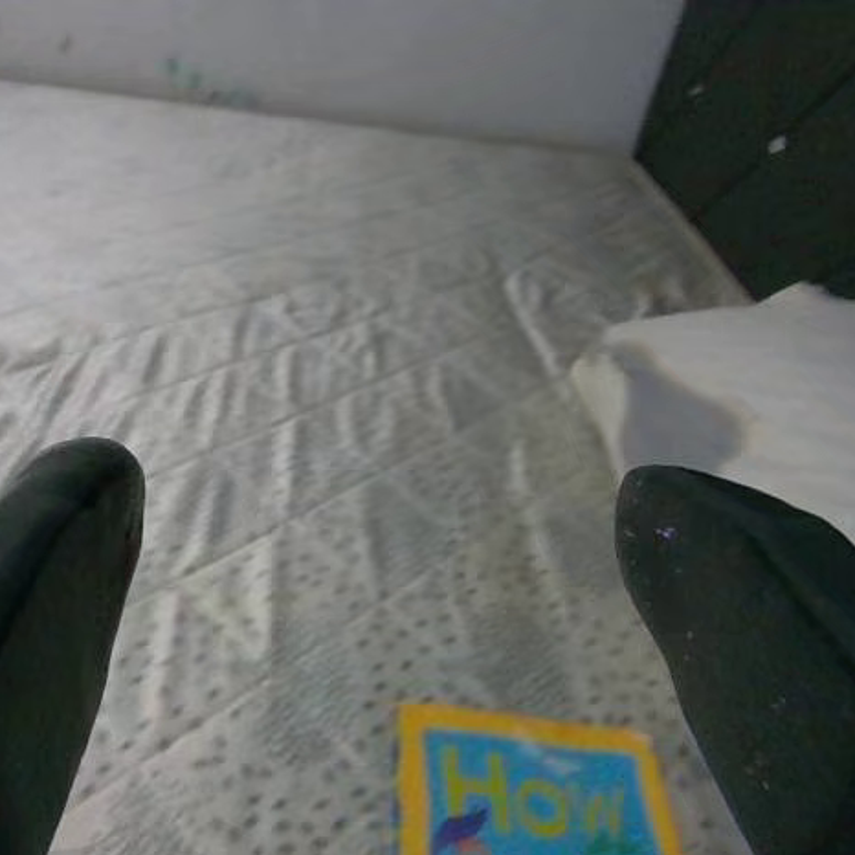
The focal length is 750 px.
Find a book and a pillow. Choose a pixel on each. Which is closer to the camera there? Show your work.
Book: at (507, 797), depth: about 42.2 cm
Pillow: at (784, 395), depth: about 52.2 cm
Compare the depths: 42.2 < 52.2
Closer to the camera: book
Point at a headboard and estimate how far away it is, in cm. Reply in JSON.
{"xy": [780, 129], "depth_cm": 91.5}
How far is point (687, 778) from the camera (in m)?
0.447
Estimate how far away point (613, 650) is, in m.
0.516
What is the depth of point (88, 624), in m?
0.082
